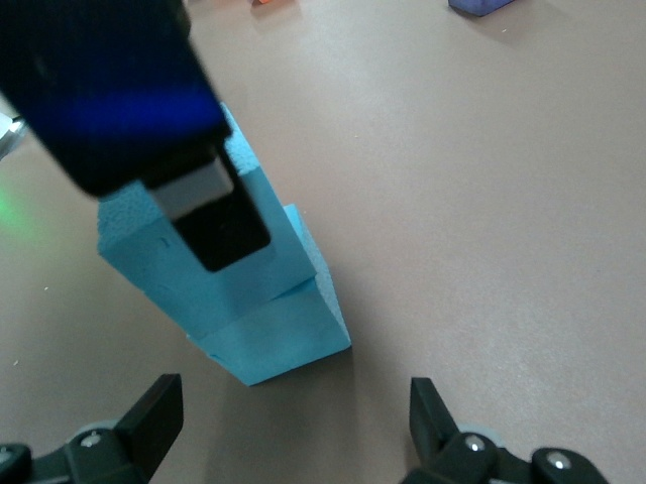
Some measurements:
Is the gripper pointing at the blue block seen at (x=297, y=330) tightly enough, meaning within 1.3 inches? Yes.
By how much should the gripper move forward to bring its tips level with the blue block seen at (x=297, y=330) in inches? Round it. 1 inch.
